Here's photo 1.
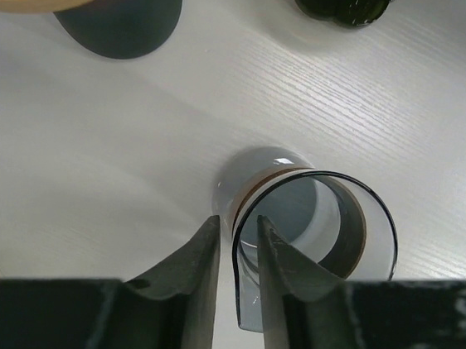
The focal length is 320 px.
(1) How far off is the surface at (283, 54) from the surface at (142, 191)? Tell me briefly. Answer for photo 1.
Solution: It comes to 15.4 centimeters.
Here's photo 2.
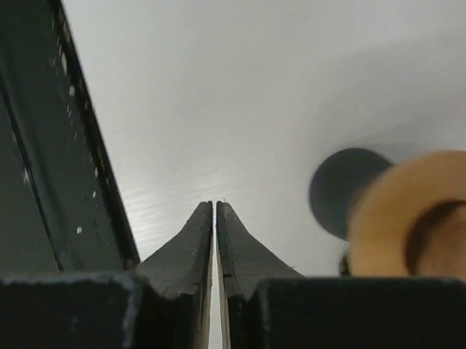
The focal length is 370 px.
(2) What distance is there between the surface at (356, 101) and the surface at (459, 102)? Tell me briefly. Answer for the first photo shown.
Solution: The distance is about 8.9 centimeters.
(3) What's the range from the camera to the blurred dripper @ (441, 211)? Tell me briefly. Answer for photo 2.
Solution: Looks like 22.8 centimeters.
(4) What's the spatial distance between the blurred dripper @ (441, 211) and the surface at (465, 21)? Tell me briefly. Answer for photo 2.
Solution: Looks like 22.7 centimeters.
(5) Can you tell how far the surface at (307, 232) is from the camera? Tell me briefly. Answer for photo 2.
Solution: I'd estimate 37.6 centimeters.
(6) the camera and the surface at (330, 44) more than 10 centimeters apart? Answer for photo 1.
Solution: yes
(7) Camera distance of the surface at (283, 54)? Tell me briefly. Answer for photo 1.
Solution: Depth: 25.2 centimeters.
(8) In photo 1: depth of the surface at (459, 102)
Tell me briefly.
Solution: 26.3 centimeters from the camera.
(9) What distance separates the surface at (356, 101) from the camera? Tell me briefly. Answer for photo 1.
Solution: Around 25.8 centimeters.
